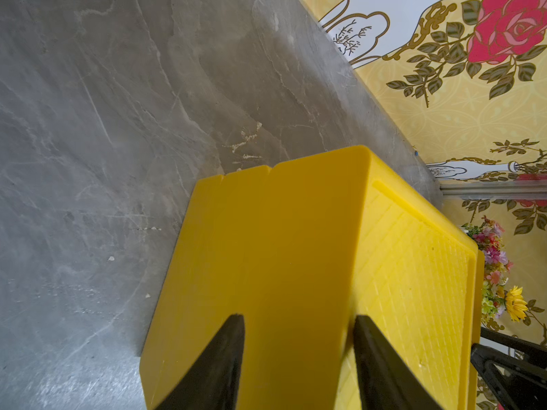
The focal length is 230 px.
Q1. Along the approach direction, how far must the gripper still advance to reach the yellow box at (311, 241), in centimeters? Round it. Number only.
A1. 2

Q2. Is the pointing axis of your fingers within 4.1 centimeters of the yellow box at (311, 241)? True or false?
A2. true

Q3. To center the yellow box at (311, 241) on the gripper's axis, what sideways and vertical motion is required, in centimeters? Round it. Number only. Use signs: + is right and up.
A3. [1, 3]

